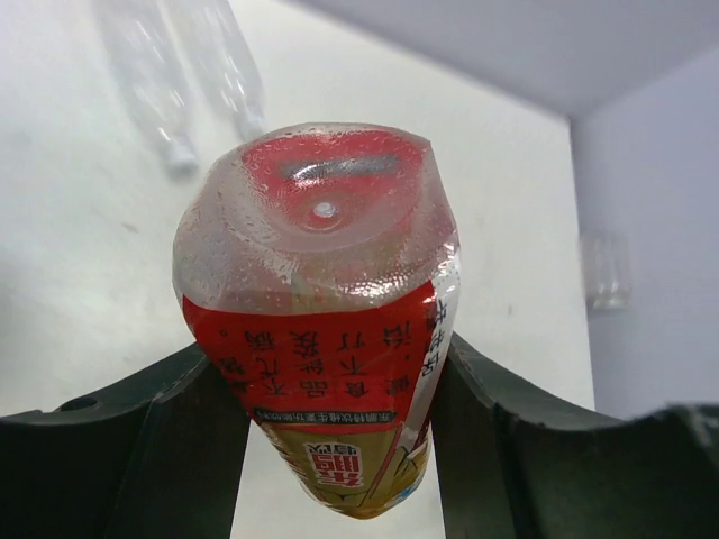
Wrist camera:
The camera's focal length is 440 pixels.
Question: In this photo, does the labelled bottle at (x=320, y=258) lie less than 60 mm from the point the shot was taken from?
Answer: Nope.

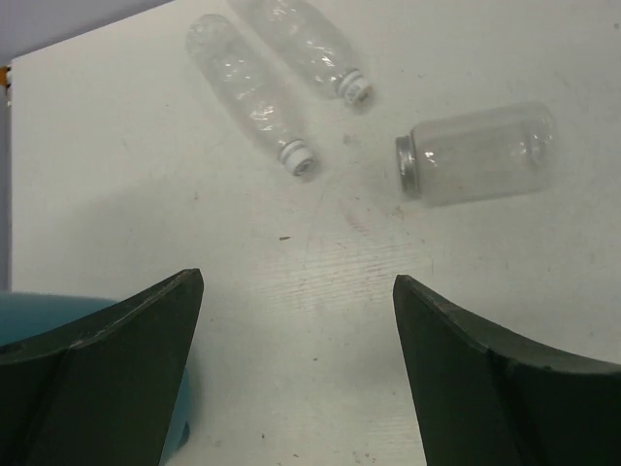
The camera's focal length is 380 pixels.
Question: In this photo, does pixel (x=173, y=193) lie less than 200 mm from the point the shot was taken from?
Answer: Nope.

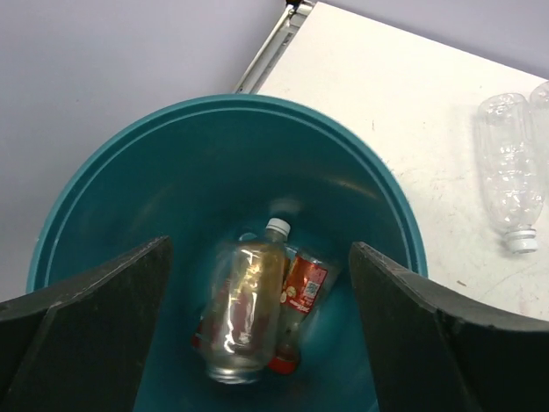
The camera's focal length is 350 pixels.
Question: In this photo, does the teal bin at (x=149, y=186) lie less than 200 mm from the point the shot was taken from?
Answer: Nope.

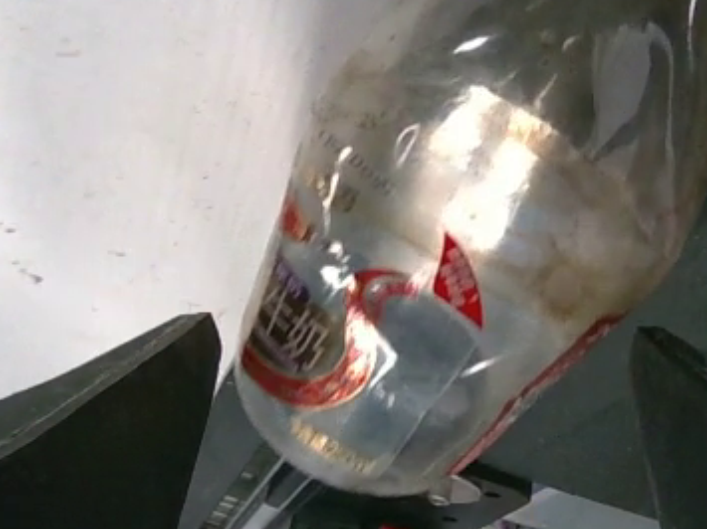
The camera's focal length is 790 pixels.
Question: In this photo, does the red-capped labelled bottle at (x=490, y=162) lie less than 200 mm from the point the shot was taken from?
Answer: Yep.

